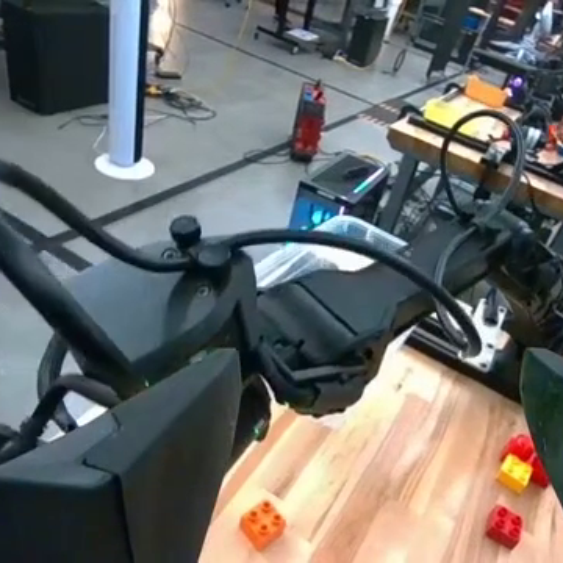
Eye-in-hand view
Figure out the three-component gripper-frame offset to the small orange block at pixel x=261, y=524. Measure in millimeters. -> Roughly 85 millimetres to the left, 323 millimetres down and 278 millimetres forward.
